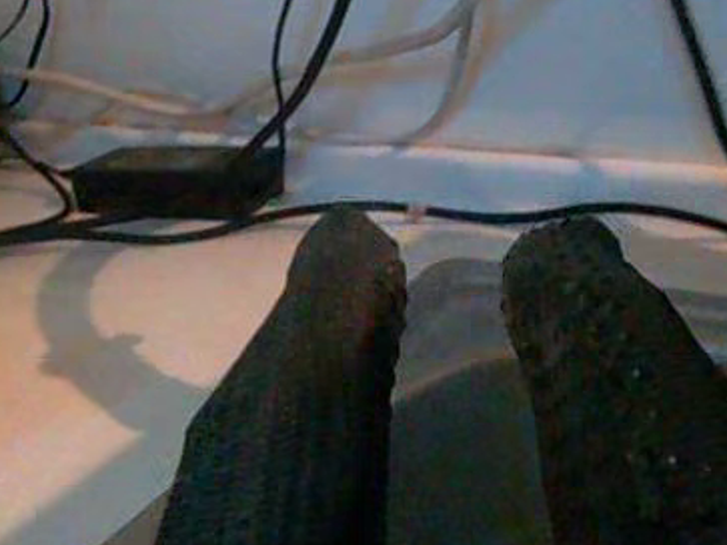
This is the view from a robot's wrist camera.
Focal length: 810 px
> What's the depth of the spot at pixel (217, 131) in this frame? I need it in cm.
The camera is 51.4 centimeters from the spot at pixel (217, 131).
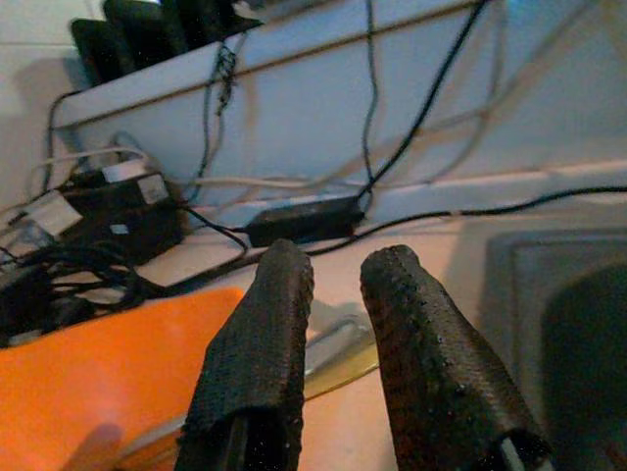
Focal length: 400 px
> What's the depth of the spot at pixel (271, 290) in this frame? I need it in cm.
The camera is 7.7 centimeters from the spot at pixel (271, 290).
